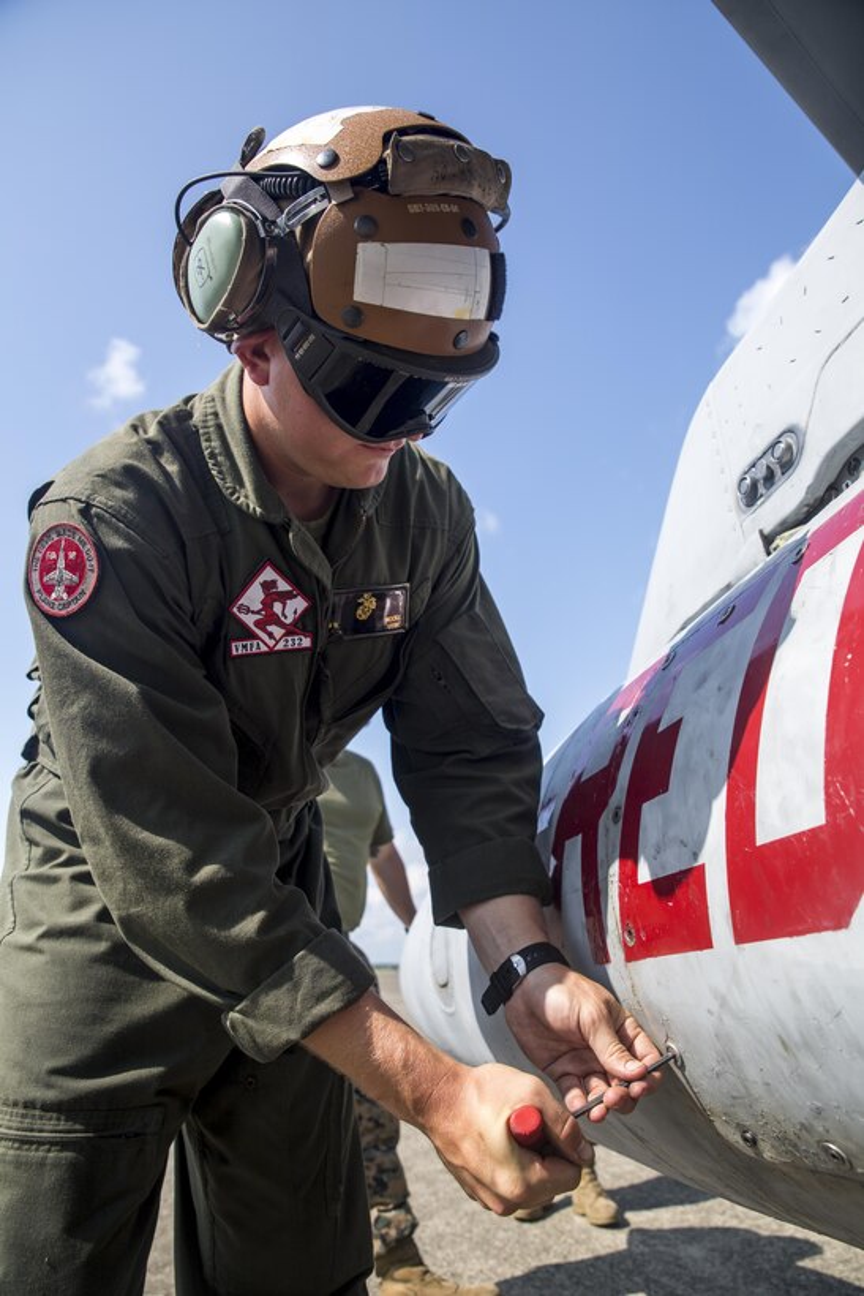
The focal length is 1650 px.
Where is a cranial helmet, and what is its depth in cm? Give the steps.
Location: (357, 263)
Opposite edges: (212, 174), (496, 348)
Apparent size = sqrt((496 - 212)^2 + (348 - 174)^2) = 333 px
Real size: about 27.9 cm
Depth = focal length * real size / apparent size = 1650 * 27.9 / 333 = 138.2 cm
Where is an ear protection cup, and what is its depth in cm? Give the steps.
Location: (221, 264)
Opposite edges: (218, 335), (221, 195)
Apparent size = sqrt((221 - 218)^2 + (335 - 195)^2) = 140 px
Real size: about 12.1 cm
Depth = focal length * real size / apparent size = 1650 * 12.1 / 140 = 142.6 cm
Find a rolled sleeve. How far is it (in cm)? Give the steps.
Location: (299, 998)
Opposite edges: (236, 1043), (356, 955)
Apparent size = sqrt((356 - 236)^2 + (1043 - 955)^2) = 149 px
Real size: about 11.5 cm
Depth = focal length * real size / apparent size = 1650 * 11.5 / 149 = 127.3 cm
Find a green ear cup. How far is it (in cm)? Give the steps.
Location: (217, 264)
Opposite edges: (202, 326), (229, 209)
Apparent size = sqrt((229 - 202)^2 + (326 - 209)^2) = 120 px
Real size: about 10.4 cm
Depth = focal length * real size / apparent size = 1650 * 10.4 / 120 = 143.0 cm
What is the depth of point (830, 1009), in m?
1.099
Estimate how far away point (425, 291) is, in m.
1.362
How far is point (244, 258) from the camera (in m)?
1.396
